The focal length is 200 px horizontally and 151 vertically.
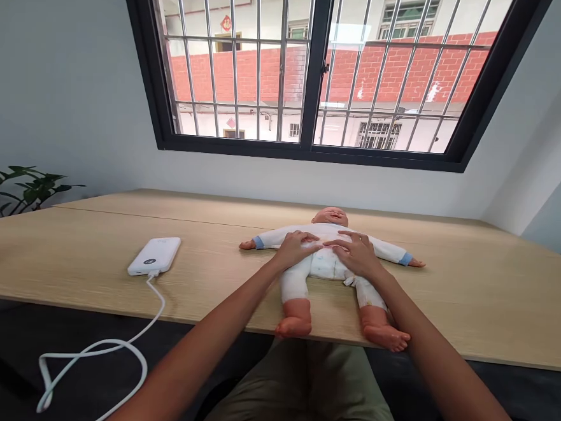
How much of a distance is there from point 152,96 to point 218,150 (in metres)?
0.383

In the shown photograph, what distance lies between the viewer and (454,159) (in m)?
0.825

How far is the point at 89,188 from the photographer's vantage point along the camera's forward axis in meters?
1.464

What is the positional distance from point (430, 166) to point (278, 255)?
98.4 centimetres

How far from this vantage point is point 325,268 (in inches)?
15.98

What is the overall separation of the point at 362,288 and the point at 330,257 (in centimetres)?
9.6

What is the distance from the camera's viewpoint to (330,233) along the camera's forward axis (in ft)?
1.663

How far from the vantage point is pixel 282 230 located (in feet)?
1.825

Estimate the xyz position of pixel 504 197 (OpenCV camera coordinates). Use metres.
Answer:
(0.991, -0.074, 0.785)

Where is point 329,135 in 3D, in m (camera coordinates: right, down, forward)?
(1.079, -2.156, 4.265)

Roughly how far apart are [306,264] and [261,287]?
11.1cm

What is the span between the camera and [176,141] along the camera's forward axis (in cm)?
100.0

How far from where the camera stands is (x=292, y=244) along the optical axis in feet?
1.382

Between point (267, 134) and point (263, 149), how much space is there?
3.604m

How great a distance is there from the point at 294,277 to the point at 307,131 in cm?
81.0

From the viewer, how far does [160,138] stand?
1020 mm

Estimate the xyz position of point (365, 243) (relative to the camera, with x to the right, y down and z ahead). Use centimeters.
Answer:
(18.5, 9.5, 42.1)

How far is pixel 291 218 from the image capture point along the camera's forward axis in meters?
0.805
